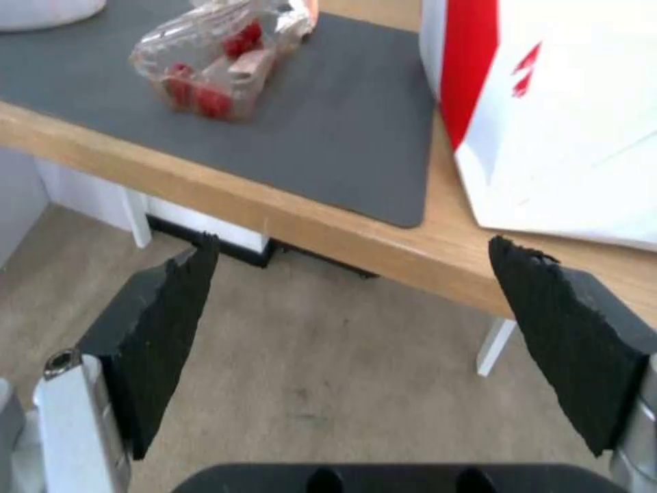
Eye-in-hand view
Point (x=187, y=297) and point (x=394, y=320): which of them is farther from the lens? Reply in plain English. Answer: point (x=394, y=320)
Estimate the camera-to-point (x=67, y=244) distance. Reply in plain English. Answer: About 119.0cm from the camera.
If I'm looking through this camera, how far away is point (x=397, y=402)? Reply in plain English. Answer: Maybe 102.2cm.
